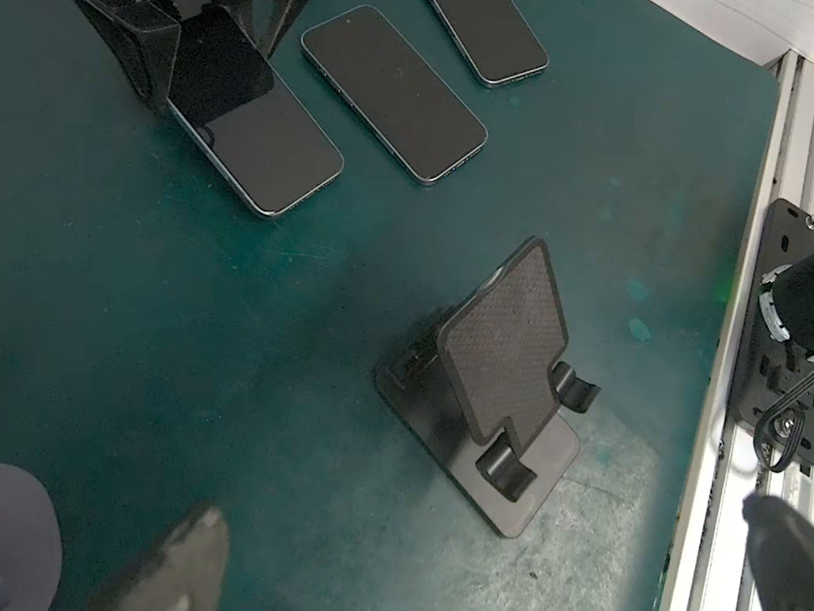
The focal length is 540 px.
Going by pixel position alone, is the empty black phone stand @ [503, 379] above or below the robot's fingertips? above
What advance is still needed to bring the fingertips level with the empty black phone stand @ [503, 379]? approx. 120 millimetres
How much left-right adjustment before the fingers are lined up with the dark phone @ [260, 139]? left 147 millimetres
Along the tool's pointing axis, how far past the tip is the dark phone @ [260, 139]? approx. 274 millimetres
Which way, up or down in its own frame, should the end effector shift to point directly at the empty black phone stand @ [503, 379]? down
